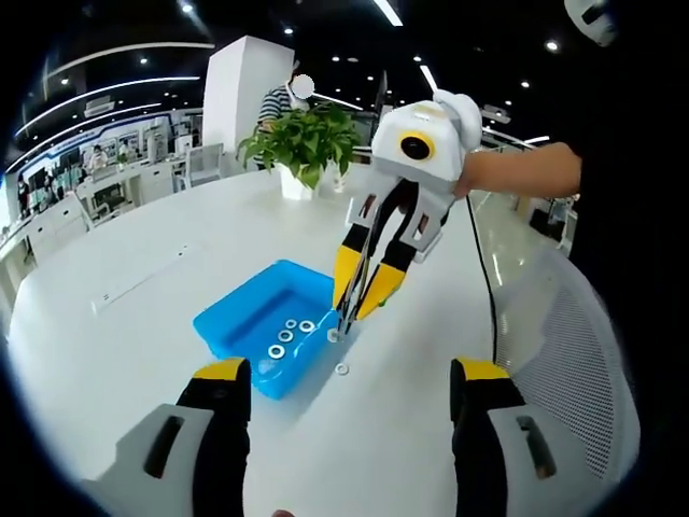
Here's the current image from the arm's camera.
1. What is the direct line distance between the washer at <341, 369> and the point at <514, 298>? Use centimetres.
32.9 cm
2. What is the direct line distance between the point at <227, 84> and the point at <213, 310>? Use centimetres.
345.4 cm
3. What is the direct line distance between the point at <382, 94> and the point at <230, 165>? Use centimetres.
212.1 cm
